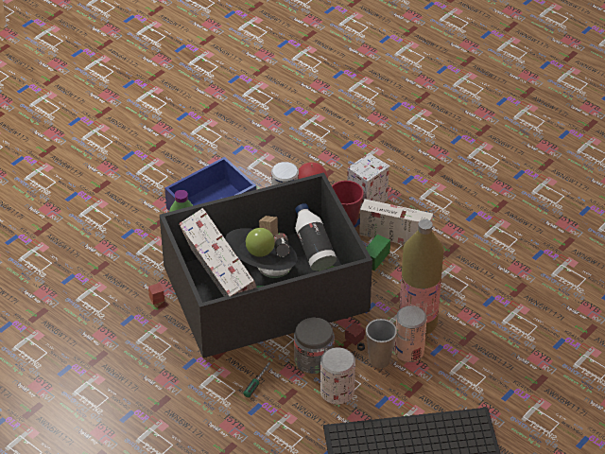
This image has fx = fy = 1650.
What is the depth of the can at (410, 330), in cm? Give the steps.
Physical span: about 13.0 cm
Edge pixels: (408, 362), (412, 306)
Span in pixels = sqrt((412 - 408)^2 + (362 - 306)^2) = 56 px
Depth = focal length * physical span / span in pixels = 1650 * 13.0 / 56 = 383.0 cm
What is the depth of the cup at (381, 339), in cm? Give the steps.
Physical span: about 10.8 cm
Edge pixels: (381, 319), (381, 367)
Span in pixels = 367 - 319 = 48 px
Depth = focal length * physical span / span in pixels = 1650 * 10.8 / 48 = 371.2 cm
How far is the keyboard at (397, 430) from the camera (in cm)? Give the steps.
Physical span: about 36.1 cm
Edge pixels: (323, 430), (493, 430)
Span in pixels = 493 - 323 = 170 px
Depth = focal length * physical span / span in pixels = 1650 * 36.1 / 170 = 350.4 cm
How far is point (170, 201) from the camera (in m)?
3.948
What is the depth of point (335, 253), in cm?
387.6
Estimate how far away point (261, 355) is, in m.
3.661
